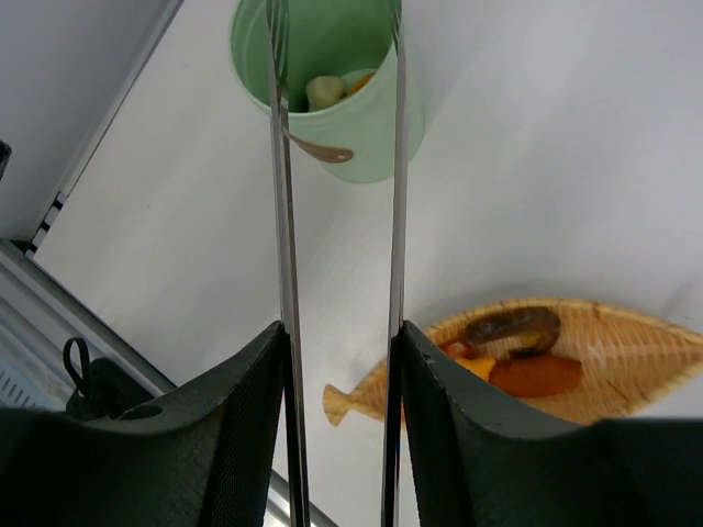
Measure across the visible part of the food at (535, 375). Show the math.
Actual size ≈ 3.2 cm
Edge pixels: (533, 356), (538, 396)
Size in pixels = √((538 − 533)² + (396 − 356)²) = 40 px
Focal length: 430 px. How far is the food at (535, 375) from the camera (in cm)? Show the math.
Distance from the camera = focal length × actual size ÷ size in pixels = 430 × 3.2 ÷ 40 = 34.4 cm
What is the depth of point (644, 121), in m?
0.338
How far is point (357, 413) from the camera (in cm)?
37.8
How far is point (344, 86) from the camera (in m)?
0.343
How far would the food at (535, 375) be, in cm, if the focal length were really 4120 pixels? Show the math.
Distance from the camera = focal length × actual size ÷ size in pixels = 4120 × 3.2 ÷ 40 = 329.6 cm
